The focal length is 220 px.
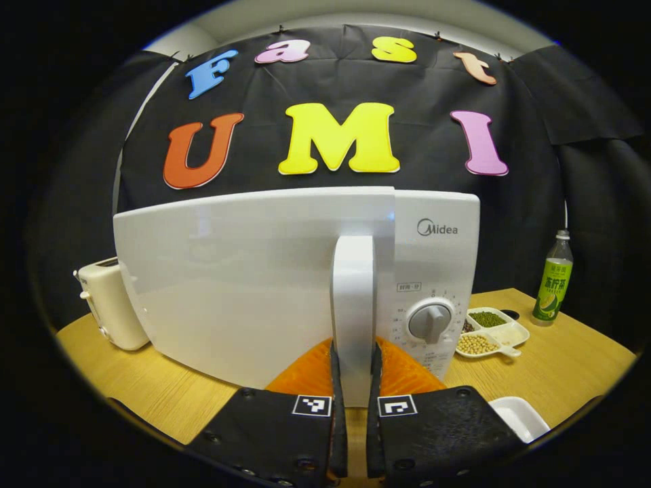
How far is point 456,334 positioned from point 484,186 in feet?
1.93

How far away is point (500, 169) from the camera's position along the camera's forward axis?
19.24 inches

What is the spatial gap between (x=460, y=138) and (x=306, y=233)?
26.37 inches

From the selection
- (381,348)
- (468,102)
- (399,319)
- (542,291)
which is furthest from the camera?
(468,102)

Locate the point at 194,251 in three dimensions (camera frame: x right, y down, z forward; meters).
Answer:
(-0.109, 0.007, 0.155)

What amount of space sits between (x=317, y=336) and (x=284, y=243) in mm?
81

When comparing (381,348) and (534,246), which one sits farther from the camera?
(534,246)

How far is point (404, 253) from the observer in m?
0.14

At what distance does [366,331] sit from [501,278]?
2.242ft

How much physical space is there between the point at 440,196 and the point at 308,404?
160mm

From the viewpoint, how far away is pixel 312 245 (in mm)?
137

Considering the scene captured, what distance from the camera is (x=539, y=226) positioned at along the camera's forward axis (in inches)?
19.03

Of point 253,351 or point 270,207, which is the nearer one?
point 270,207

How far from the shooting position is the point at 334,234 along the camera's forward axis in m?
0.13

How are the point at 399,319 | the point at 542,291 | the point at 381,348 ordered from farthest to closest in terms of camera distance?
the point at 542,291
the point at 399,319
the point at 381,348

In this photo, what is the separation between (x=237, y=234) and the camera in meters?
0.14

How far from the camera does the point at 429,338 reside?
0.14 metres

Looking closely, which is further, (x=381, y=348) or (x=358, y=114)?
(x=358, y=114)

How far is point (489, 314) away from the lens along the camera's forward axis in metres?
0.31

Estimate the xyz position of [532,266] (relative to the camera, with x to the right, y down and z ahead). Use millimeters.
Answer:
(729, 92, 503)

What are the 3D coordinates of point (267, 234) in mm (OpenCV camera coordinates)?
(-39, -7, 141)

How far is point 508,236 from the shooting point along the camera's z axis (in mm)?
507

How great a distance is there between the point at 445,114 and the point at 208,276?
783 millimetres
